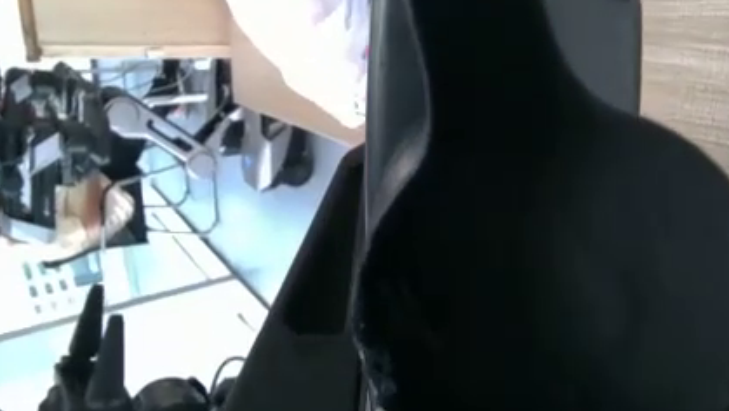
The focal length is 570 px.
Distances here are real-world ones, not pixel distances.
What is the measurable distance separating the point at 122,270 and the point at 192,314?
550mm

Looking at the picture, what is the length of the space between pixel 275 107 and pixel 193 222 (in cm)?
282.4

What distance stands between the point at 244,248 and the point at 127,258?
0.763m

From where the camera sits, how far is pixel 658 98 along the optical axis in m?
0.320

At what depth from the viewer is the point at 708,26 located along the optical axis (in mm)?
290

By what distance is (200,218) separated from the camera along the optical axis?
11.024 ft

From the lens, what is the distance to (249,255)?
9.432 ft

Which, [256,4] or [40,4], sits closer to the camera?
[256,4]

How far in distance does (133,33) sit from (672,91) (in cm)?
75.8

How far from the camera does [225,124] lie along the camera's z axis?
2208 millimetres

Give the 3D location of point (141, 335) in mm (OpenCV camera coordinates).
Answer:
(-1017, 596, 2761)

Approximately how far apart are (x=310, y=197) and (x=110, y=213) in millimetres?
1194

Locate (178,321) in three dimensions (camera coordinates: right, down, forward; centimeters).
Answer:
(-88.8, 55.6, 287.2)

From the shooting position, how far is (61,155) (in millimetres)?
1535

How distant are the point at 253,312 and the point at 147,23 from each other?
2224 mm

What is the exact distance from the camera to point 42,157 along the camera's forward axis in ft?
4.854

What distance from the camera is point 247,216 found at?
2.833 m

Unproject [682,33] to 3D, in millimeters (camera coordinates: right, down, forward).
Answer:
(179, -97, 303)

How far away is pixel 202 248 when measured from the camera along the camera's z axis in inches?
129.80
